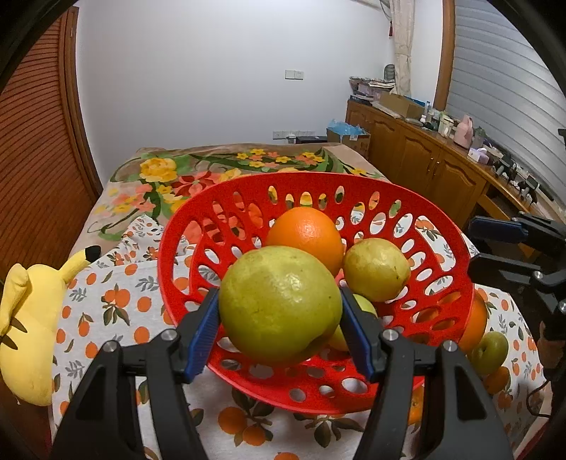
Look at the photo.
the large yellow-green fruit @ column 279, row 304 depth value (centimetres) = 8.1
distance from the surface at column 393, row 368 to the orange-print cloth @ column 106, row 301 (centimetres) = 28.8
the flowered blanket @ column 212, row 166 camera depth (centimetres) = 100.2
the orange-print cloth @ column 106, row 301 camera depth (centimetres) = 19.3
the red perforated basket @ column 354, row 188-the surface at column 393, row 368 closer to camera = surface at column 393, row 368
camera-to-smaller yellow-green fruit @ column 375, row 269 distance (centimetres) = 16.6
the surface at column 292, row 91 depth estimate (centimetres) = 164.9
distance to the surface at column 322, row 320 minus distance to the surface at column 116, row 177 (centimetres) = -73.9
